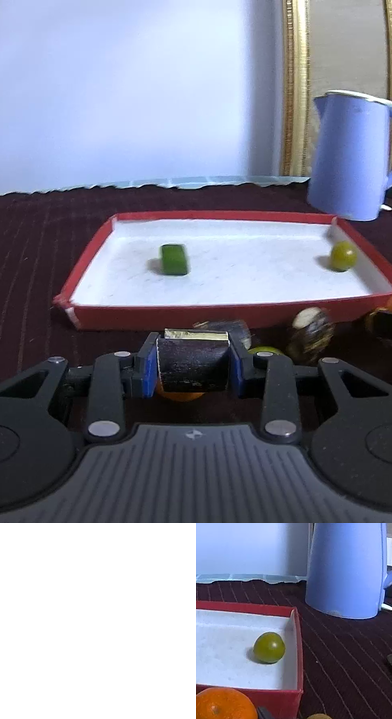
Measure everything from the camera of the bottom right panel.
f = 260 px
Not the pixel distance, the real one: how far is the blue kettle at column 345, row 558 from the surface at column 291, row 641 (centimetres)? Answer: 19.9 centimetres
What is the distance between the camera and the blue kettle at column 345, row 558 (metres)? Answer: 0.445 metres
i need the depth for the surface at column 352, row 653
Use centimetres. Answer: 34.2 centimetres
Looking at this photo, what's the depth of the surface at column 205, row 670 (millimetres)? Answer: 264 millimetres
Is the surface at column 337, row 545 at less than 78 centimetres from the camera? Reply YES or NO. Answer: YES
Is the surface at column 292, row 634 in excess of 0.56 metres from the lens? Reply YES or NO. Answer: NO
